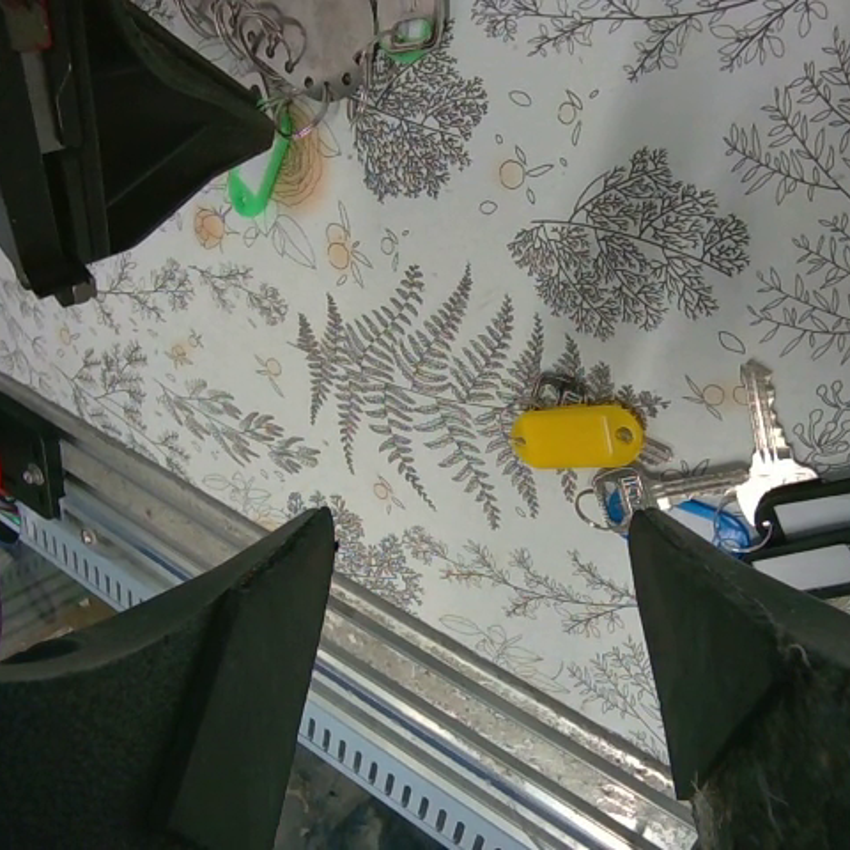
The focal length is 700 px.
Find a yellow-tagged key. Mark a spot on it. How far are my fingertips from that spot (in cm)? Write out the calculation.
Where the fingertips would meet: pixel (483, 519), depth ≈ 14.9 cm
Yellow-tagged key: pixel (579, 434), depth ≈ 23.7 cm
Forward = object depth - fingertip depth = 23.7 - 14.9 = 8.8 cm
Right of the fingertips ≈ 3.3 cm
Down from the fingertips ≈ -1.8 cm
Distance = √(forward² + right² + down²) = √(8.8² + 3.3² + (-1.8)²) = 9.6 cm
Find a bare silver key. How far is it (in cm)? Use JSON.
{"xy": [776, 468], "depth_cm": 21.3}
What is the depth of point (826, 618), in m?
0.086
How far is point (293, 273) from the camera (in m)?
0.284
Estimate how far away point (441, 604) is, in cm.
30.6
